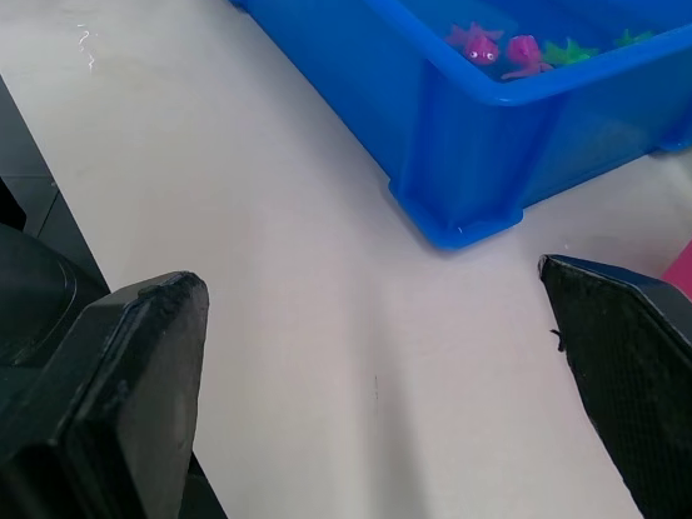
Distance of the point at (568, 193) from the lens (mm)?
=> Somewhere near 255 mm.
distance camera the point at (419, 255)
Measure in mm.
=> Roughly 226 mm.
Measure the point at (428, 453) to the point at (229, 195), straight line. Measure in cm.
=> Around 15.2 cm.
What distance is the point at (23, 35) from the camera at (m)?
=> It's about 0.332 m away.
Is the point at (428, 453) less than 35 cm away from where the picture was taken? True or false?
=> True.
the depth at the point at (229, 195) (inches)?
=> The camera is 9.7 in from the point at (229, 195).
